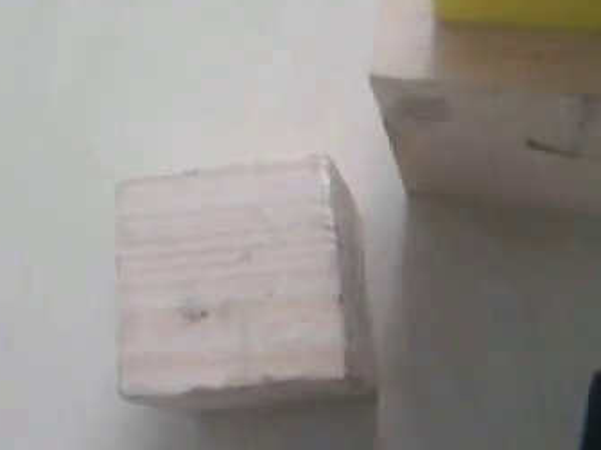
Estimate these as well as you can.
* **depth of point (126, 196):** 20 cm
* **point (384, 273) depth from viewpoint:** 23 cm
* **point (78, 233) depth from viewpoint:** 25 cm
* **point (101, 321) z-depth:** 24 cm
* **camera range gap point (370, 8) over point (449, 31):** 9 cm
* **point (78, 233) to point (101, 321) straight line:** 3 cm
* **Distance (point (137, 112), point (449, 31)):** 12 cm
